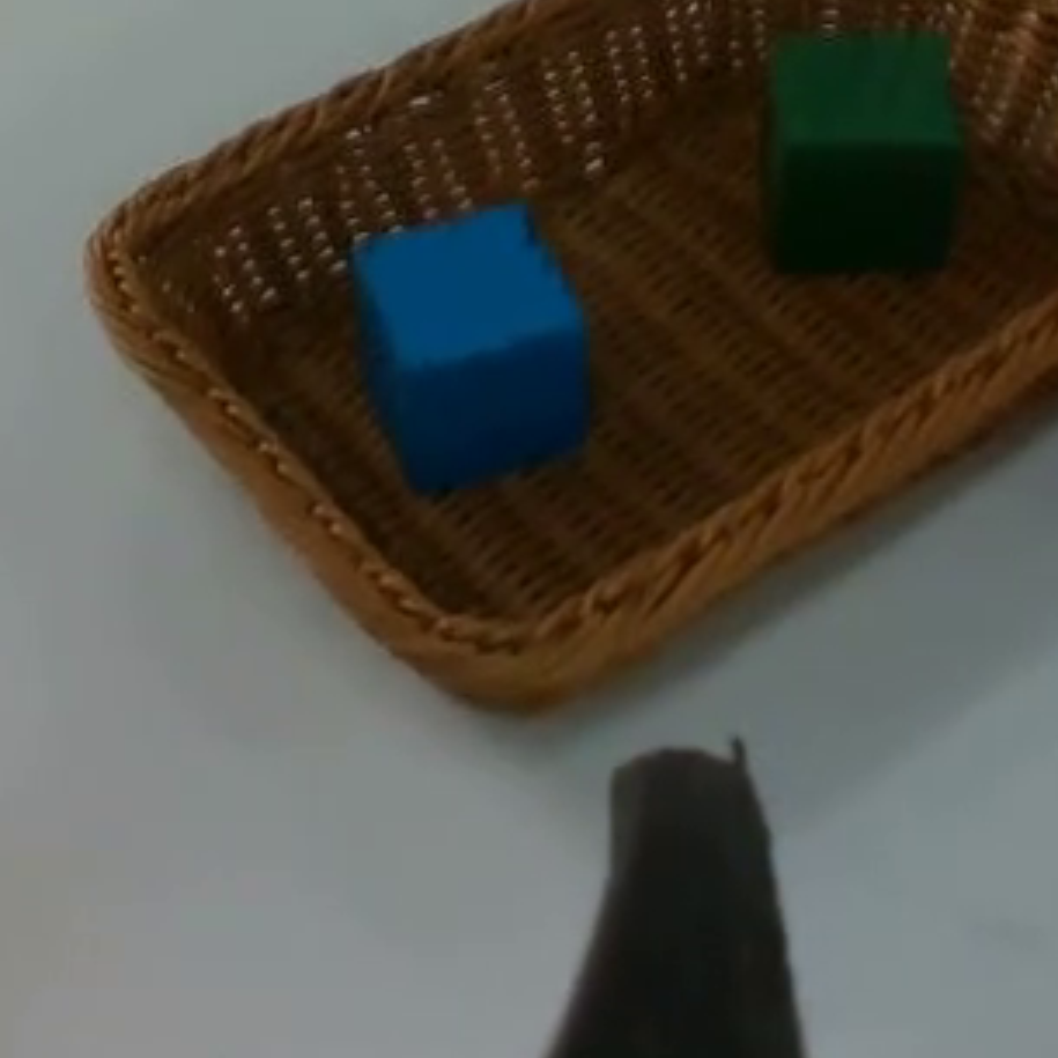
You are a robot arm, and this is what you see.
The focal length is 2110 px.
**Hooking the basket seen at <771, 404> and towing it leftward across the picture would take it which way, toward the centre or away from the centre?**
toward the centre

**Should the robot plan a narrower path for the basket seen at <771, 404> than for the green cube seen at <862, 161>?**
no

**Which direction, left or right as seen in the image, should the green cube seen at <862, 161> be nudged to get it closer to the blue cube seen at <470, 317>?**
left

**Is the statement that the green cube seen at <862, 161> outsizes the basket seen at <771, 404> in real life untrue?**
yes

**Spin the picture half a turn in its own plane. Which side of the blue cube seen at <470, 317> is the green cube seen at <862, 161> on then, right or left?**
left

